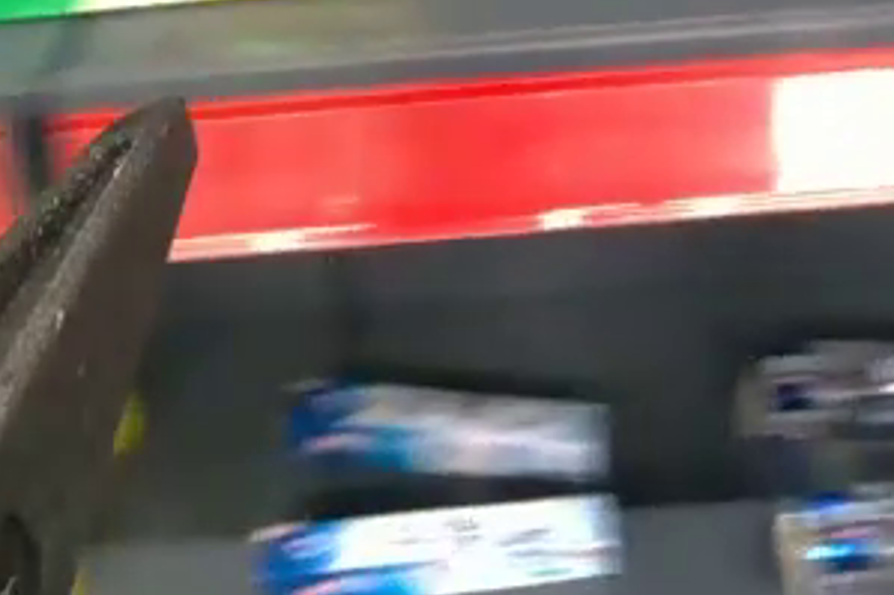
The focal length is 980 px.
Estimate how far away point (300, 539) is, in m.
0.544
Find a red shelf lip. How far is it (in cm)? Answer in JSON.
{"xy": [473, 159], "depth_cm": 25.5}
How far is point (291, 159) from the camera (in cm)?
25.2
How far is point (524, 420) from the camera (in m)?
0.606
